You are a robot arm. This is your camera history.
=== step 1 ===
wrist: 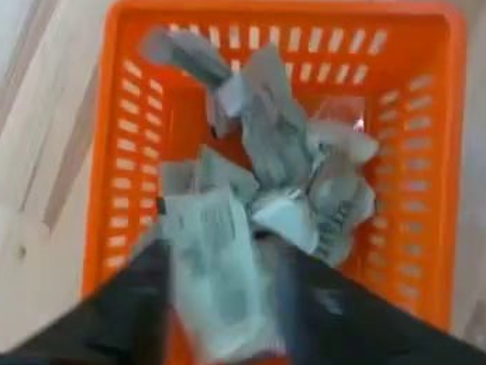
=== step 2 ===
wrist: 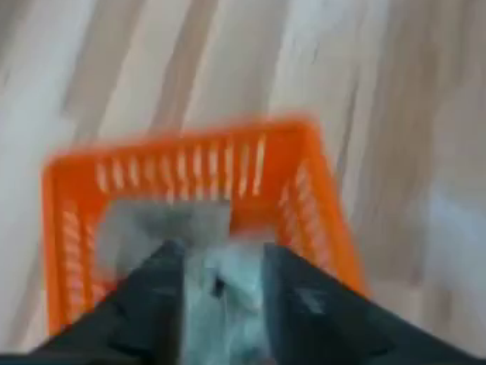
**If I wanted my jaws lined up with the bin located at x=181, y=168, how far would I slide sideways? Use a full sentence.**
To be in line with the bin located at x=181, y=168, the fingertips should slide 1.4 centimetres to the left.

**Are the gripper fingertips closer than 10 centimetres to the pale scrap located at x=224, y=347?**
yep

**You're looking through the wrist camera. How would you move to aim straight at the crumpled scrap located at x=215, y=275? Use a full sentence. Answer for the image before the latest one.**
The planar move that aligns the end effector with the crumpled scrap located at x=215, y=275 is 0.1 centimetres to the left and 3.1 centimetres down.

